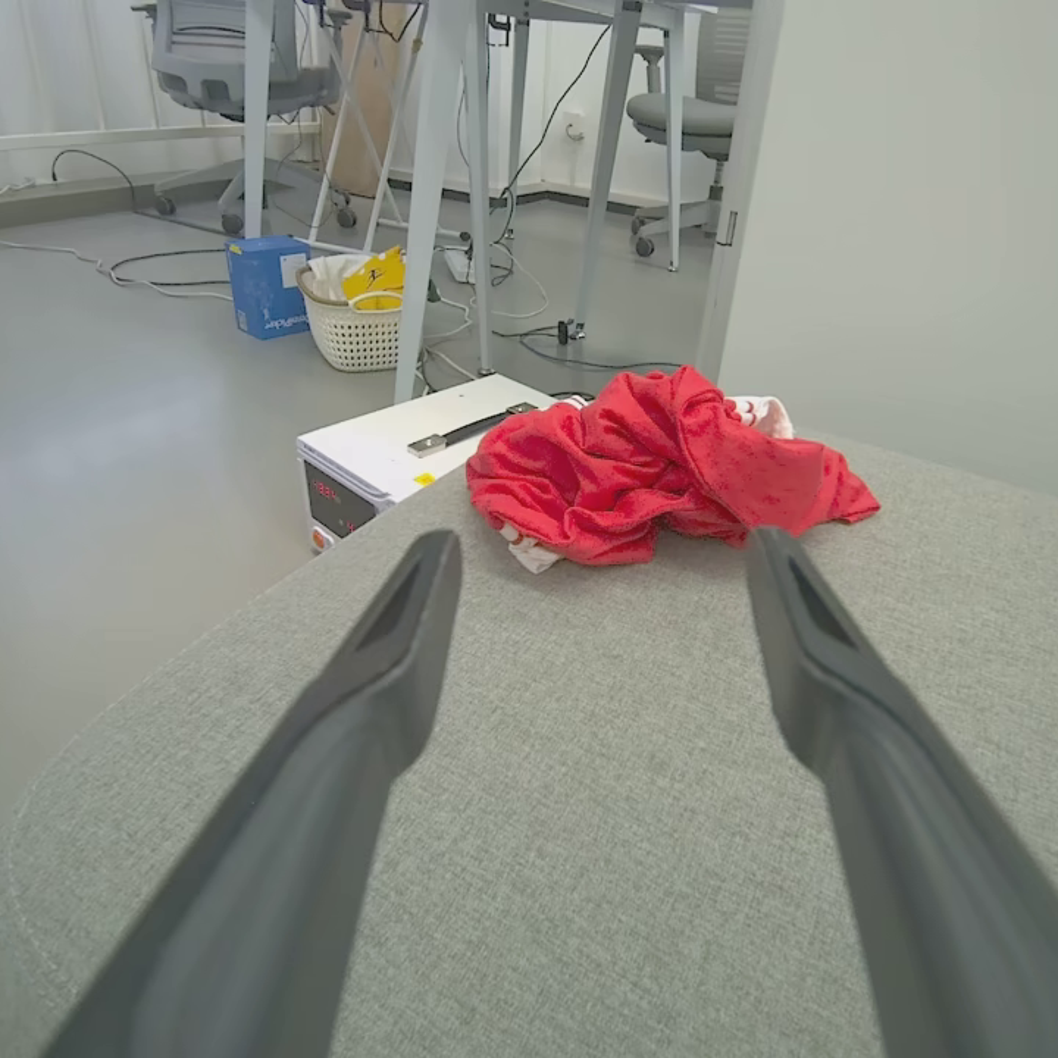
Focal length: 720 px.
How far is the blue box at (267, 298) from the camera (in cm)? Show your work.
Actual size ≈ 21.0 cm
Edge pixels: (267, 237), (268, 338)
Size in the image = √((268 − 267)² + (338 − 237)²) = 101 px
Distance from the camera = focal length × actual size ÷ size in the image = 720 × 21.0 ÷ 101 = 149.7 cm
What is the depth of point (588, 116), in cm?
290.2
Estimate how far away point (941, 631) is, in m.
0.320
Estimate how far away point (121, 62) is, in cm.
242.0
